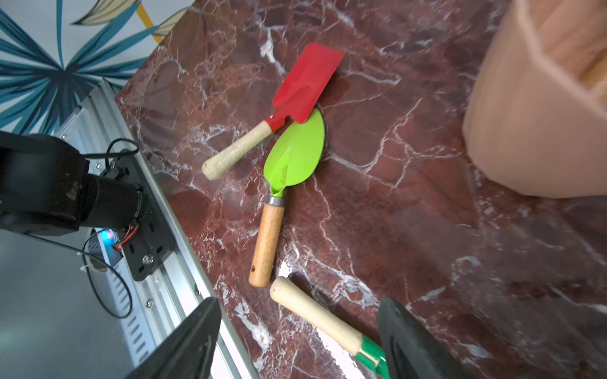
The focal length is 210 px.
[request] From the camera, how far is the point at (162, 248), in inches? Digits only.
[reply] 11.0
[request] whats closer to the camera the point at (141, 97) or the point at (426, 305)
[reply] point at (426, 305)
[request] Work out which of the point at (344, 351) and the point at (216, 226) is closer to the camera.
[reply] point at (344, 351)
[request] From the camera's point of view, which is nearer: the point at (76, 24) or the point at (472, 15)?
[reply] point at (472, 15)
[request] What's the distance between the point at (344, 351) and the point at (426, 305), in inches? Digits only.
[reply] 3.3
